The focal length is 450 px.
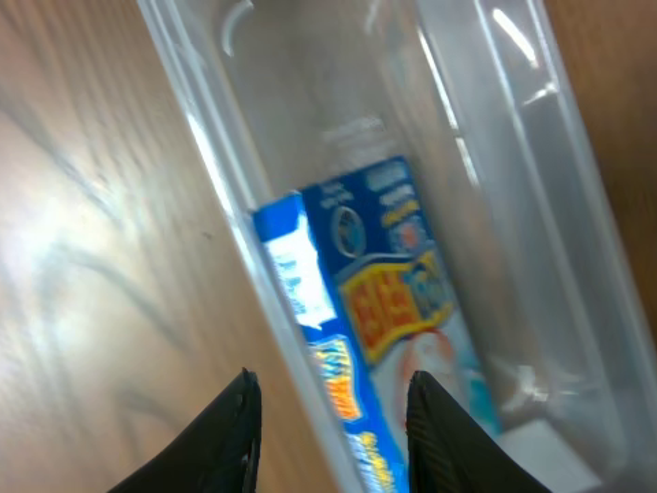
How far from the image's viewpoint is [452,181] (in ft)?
0.84

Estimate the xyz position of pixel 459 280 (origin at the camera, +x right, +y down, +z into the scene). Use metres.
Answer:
(0.078, 0.020, 0.265)

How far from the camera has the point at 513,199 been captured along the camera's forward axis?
0.26 m

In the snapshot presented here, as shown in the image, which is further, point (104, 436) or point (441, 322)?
point (104, 436)

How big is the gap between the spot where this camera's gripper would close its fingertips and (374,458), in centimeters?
9.8

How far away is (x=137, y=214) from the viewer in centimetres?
25.6

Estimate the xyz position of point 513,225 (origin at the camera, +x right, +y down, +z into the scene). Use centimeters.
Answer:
(11.0, -1.3, 26.2)

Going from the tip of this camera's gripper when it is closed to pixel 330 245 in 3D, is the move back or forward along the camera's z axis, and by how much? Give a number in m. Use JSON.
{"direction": "forward", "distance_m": 0.083}

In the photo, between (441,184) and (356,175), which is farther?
(441,184)

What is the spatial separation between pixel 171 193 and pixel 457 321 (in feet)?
0.58

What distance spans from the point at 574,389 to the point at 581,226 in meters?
0.10

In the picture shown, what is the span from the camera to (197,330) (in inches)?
10.42

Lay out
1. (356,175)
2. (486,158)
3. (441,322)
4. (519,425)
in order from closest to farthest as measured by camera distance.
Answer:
(356,175)
(441,322)
(486,158)
(519,425)

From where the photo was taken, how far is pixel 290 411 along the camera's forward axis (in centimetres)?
27.2

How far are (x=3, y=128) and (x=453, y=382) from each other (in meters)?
0.28

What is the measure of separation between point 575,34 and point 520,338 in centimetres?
18.1

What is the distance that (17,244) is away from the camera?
0.840 feet

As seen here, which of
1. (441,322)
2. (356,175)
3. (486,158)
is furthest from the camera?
(486,158)

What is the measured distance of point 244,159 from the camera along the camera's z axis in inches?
9.98

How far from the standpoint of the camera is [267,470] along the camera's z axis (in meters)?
0.28

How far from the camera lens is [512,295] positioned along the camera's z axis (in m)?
0.27

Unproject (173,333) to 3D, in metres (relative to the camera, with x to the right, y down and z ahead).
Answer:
(-0.092, 0.052, 0.264)

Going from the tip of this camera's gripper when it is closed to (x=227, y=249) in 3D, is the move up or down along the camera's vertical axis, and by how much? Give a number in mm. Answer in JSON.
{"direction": "up", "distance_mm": 32}

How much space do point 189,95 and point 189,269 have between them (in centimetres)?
9.9

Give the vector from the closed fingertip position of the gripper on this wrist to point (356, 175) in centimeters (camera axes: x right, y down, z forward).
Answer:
(1.2, -6.7, 11.1)

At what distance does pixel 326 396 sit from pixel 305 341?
0.078 feet

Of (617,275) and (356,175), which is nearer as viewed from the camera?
(356,175)
